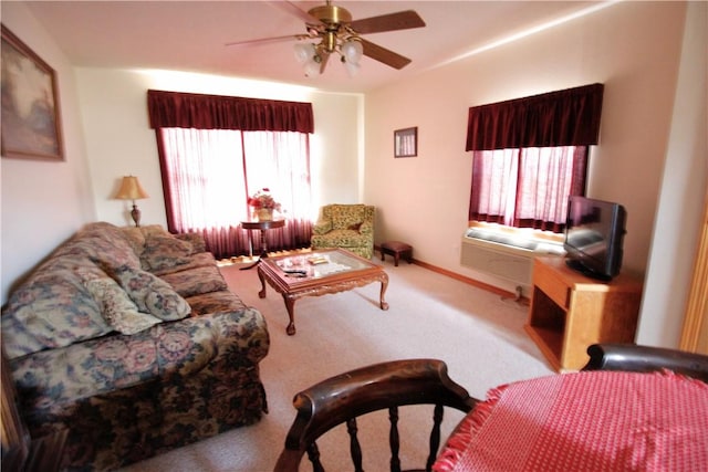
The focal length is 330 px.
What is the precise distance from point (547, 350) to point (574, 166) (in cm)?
153

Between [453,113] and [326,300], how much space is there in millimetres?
2577

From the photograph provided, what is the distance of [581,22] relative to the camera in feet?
8.50

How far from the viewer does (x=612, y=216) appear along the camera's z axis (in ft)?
6.43

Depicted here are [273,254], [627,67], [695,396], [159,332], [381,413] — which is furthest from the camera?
[273,254]

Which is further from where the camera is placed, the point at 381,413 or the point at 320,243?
the point at 320,243

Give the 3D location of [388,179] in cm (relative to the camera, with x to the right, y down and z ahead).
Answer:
(54, -87, 501)

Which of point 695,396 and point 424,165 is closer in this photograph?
point 695,396

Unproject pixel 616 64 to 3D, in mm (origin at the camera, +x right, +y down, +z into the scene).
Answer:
(1952, -1274, 2416)

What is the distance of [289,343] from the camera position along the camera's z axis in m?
2.56

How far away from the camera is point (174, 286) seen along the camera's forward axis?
101 inches

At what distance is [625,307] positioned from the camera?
205 centimetres

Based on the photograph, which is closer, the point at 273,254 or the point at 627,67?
the point at 627,67

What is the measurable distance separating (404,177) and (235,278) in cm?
268

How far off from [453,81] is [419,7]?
1505 millimetres

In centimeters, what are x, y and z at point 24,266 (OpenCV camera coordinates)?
(-186, 17, 184)

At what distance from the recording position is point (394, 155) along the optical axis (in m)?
4.80

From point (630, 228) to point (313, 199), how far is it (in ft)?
13.1

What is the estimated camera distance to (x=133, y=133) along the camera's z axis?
158 inches

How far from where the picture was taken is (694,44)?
5.28 feet

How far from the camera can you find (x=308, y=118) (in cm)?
490

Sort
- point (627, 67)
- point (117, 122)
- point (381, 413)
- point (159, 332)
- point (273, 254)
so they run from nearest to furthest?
point (159, 332) < point (381, 413) < point (627, 67) < point (117, 122) < point (273, 254)

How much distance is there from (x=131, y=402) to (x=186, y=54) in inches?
128
